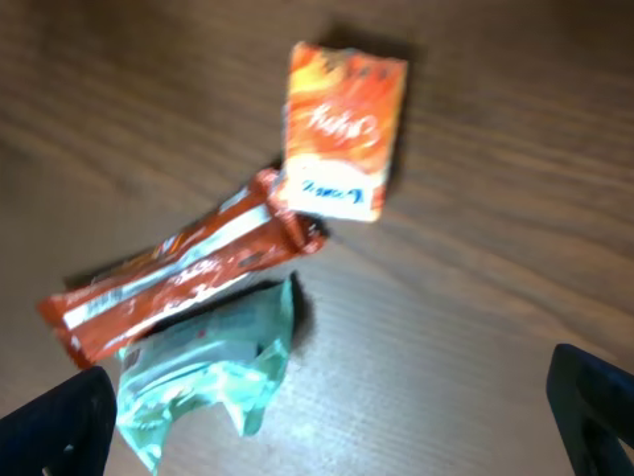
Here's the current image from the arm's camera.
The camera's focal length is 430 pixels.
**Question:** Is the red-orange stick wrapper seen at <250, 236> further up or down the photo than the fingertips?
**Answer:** The red-orange stick wrapper seen at <250, 236> is further up in the photo.

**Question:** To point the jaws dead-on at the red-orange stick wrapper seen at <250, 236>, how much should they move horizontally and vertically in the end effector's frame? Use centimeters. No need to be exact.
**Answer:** In the gripper's frame, pointing the fingers straight at the red-orange stick wrapper seen at <250, 236> calls for a shift of 4 cm left and 2 cm down.

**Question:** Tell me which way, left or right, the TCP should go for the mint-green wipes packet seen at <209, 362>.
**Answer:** Left!

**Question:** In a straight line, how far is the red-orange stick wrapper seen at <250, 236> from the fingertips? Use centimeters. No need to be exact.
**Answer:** Roughly 14 cm.

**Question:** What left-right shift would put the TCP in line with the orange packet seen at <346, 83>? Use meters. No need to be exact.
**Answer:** For the orange packet seen at <346, 83>: 0.01 m right.

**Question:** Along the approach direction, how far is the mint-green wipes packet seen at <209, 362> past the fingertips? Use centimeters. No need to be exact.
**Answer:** 9 cm along the approach axis.

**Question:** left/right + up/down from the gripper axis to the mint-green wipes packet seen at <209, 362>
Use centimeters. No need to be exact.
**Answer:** To line the gripper up with the mint-green wipes packet seen at <209, 362> in its own frame, it should move 5 cm left and 7 cm down.

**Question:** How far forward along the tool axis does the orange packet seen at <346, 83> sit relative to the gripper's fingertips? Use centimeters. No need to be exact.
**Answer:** Estimated 13 cm.

